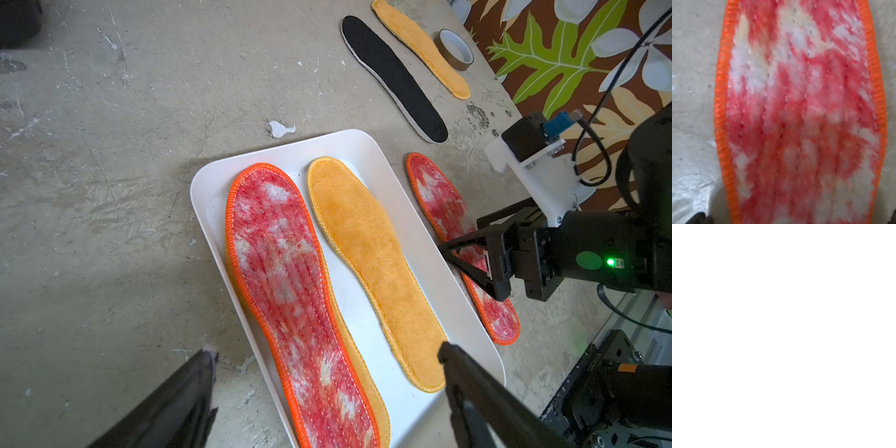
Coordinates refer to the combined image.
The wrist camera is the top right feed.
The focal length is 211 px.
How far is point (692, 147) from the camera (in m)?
0.098
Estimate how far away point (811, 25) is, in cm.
9.0
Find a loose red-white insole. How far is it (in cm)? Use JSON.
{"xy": [801, 98], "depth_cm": 9.1}
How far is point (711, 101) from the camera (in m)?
0.098
